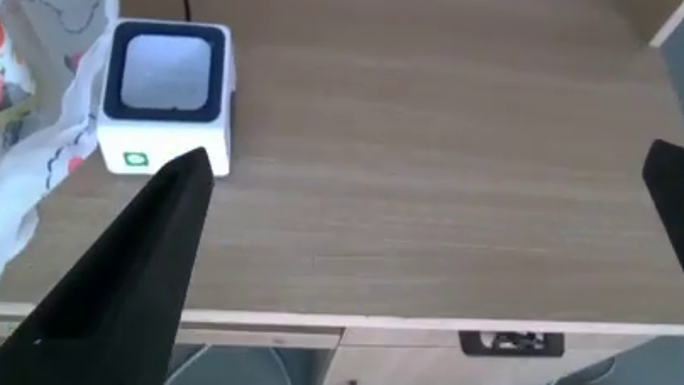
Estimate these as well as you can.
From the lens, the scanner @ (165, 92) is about 44.4 centimeters away.
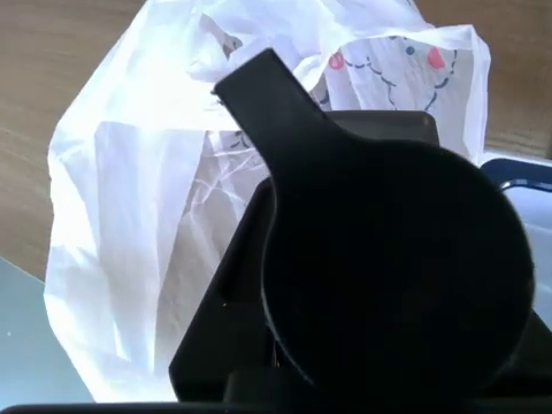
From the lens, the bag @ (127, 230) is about 30.8 centimeters away.
